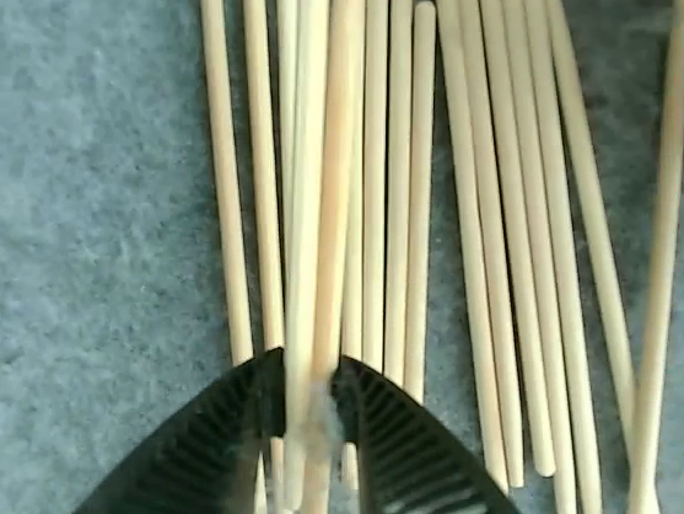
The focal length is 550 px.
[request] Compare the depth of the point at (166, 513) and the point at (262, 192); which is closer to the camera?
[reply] the point at (166, 513)
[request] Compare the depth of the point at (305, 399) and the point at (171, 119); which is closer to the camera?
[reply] the point at (305, 399)
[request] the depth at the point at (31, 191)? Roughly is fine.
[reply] about 6 inches
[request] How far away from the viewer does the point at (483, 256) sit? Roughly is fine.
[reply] about 6 inches
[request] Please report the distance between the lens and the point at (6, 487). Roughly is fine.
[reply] about 6 inches
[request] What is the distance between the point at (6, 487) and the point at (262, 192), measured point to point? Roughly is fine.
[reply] about 4 inches
